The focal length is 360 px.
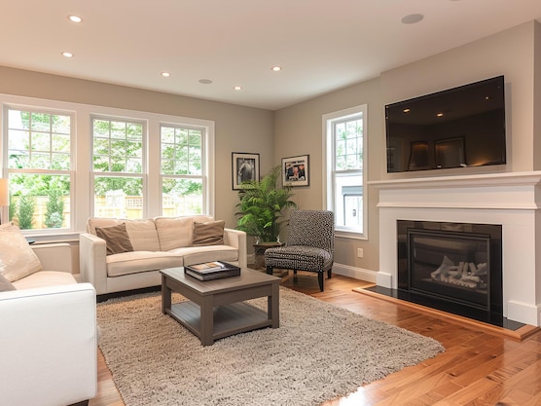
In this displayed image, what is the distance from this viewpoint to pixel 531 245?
9.52ft

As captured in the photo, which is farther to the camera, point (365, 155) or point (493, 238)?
point (365, 155)

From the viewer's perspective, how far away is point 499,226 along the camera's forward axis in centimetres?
310

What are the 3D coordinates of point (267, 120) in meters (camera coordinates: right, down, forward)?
(-0.06, -1.41, 6.07)

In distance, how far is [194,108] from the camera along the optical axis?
529 cm

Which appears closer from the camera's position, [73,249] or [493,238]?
[493,238]

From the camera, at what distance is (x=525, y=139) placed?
117 inches

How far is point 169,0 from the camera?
8.63ft

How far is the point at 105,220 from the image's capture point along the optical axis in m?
4.22

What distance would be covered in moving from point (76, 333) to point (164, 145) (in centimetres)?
385

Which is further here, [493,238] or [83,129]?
[83,129]

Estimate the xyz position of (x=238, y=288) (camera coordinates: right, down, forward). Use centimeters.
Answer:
(-24, 64, 267)

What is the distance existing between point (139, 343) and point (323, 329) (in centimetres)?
138

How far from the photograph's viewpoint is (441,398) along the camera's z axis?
1875 millimetres

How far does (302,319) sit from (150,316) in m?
1.32

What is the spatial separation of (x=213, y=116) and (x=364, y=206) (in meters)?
2.64

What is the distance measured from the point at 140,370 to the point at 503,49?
3814 mm

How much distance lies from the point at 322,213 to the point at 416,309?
5.41 ft

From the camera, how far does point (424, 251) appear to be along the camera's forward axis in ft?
12.3

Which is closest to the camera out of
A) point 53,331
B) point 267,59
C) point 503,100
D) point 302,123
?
point 53,331

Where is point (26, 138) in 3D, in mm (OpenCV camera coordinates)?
(-2880, -759, 4230)

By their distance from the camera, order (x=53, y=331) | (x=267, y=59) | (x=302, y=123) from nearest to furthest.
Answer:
(x=53, y=331), (x=267, y=59), (x=302, y=123)

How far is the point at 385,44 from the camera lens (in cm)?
340
